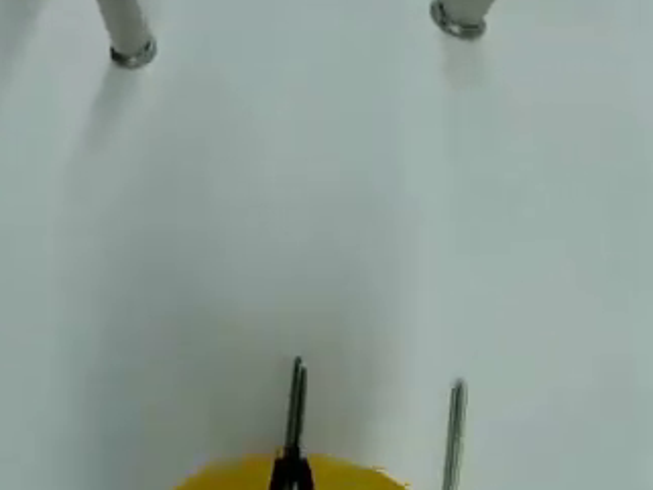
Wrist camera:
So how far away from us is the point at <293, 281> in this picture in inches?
5 in.

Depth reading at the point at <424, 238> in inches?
6 in.

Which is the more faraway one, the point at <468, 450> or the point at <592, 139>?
The point at <592, 139>.

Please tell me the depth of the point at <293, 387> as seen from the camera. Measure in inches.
5 in.

